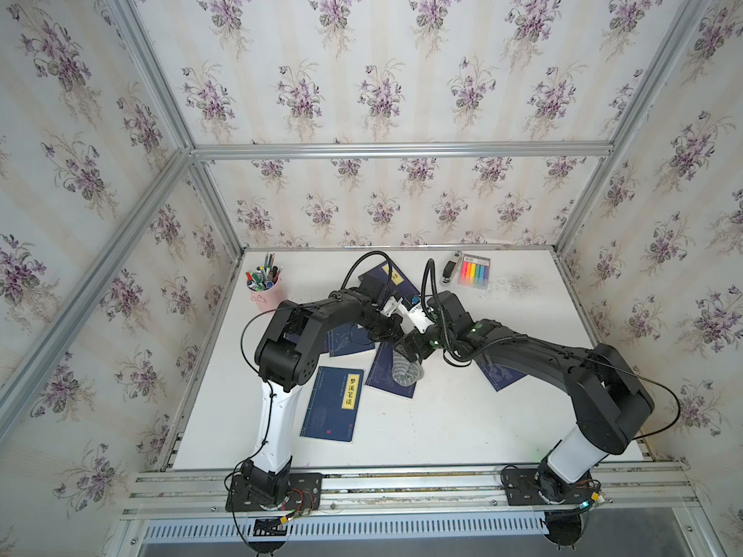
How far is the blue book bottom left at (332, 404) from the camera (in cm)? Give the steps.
True span ≈ 17.9 cm
Edge pixels: (325, 439), (338, 368)
Span in pixels = √((338 - 325)² + (439 - 368)²) = 72 px
Focal length ≈ 340 px
Depth = focal length × true span / span in pixels = 340 × 17.9 / 72 = 84.5 cm
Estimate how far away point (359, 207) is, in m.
1.158
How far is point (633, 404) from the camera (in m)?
0.472
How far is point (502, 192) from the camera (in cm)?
112.5
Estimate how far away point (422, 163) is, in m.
1.050
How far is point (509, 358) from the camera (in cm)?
59.1
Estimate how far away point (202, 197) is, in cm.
105.3
